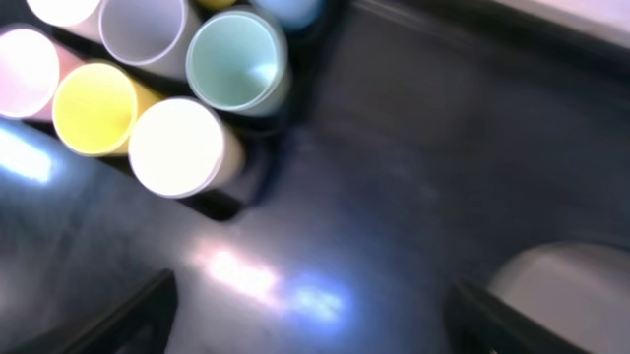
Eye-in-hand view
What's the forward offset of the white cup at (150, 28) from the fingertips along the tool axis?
Roughly 21.8 centimeters

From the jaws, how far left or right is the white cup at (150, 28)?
Left 14.0 centimeters

